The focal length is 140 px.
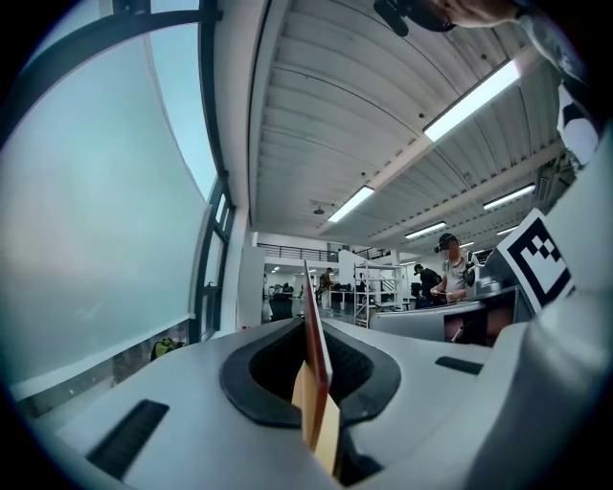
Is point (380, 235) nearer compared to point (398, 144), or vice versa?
point (398, 144)

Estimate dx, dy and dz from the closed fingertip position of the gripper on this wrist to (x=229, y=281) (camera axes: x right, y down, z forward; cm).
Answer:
(-122.1, 48.0, 203.7)

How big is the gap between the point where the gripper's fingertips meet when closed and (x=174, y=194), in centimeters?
126.3

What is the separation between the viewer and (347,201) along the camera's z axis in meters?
2.198

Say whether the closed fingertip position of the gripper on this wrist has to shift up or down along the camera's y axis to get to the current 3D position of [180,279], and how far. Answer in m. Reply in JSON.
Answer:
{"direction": "down", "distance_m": 0.217}

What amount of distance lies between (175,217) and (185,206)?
16.4 cm

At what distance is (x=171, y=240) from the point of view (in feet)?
2.833

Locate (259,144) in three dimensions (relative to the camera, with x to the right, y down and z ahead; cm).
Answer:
(-54.0, -122.9, 145.4)

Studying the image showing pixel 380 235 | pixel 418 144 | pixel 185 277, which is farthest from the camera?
pixel 380 235

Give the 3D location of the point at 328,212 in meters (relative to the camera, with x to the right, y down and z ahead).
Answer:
(0.528, -0.821, 3.233)

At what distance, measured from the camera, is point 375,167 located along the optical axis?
1845 mm

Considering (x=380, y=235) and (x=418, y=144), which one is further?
(x=380, y=235)

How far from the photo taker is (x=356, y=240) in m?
4.475

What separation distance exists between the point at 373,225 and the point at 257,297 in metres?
3.337

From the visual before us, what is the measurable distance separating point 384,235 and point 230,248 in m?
4.030

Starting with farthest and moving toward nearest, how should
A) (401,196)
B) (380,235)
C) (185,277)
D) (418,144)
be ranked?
(380,235) > (401,196) > (418,144) > (185,277)

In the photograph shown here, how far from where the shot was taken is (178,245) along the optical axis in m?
0.962

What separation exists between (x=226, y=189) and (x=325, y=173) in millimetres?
1536

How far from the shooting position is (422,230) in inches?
118.60

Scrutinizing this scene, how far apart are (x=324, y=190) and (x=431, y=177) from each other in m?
1.879

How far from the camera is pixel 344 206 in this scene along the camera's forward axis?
230.3cm

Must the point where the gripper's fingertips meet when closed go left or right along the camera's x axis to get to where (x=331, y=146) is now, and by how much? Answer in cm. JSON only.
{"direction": "right", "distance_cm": 33.1}

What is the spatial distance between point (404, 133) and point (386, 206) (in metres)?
1.723

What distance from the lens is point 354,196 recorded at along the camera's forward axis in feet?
6.645

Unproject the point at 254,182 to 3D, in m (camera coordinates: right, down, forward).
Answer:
(-0.779, -1.026, 2.050)

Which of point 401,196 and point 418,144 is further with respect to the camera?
point 401,196

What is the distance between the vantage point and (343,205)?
2.319 m
